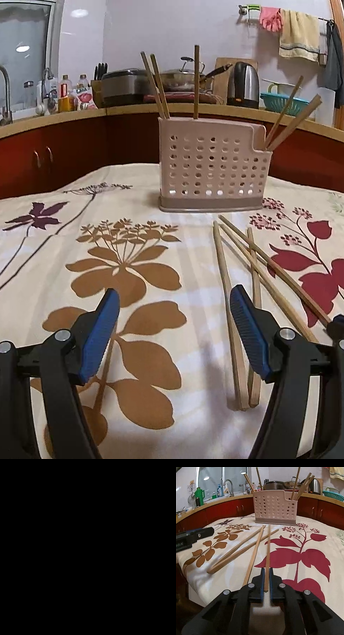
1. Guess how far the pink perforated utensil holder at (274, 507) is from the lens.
around 10.9 inches
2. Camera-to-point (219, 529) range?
around 14.1 inches
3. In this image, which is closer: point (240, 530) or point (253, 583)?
point (253, 583)
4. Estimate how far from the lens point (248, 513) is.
around 36.6 inches
